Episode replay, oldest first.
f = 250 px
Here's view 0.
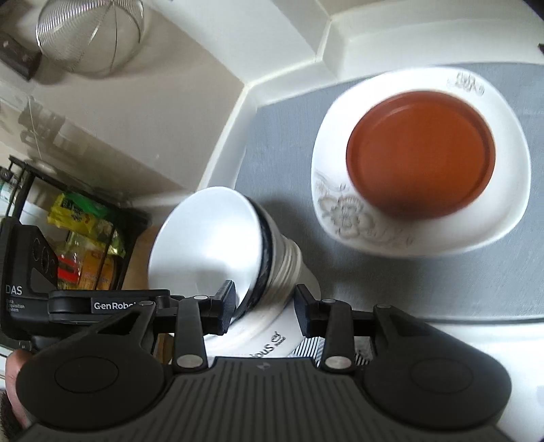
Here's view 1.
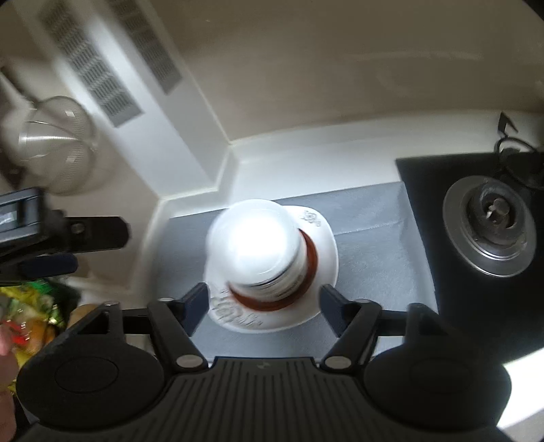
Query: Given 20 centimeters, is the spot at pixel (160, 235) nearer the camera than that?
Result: no
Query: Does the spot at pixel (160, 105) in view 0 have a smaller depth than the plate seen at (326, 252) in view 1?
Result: yes
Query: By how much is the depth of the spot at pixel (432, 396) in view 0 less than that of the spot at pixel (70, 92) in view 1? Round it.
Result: 26 centimeters
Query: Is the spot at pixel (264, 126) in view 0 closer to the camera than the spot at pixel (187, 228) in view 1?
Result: yes
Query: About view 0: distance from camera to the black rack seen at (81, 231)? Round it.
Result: 45 centimeters
